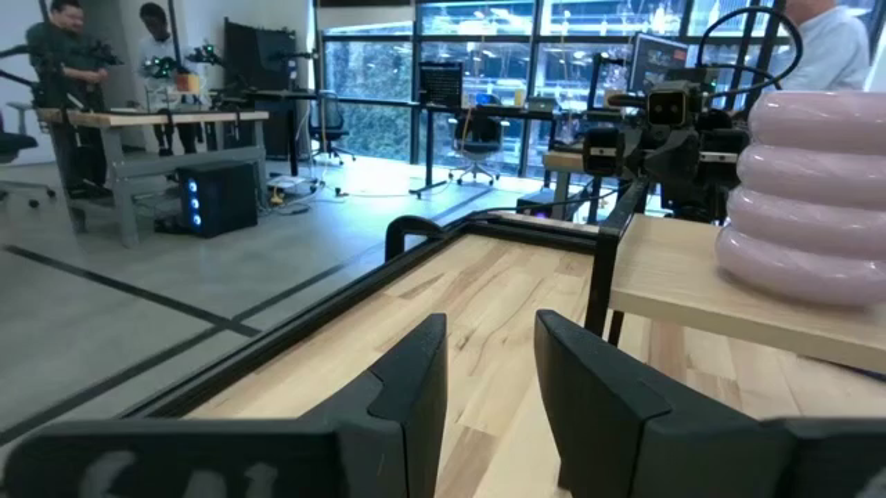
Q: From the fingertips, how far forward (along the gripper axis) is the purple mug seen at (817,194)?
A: roughly 0.118 m
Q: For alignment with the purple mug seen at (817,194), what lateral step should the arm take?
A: right 0.170 m
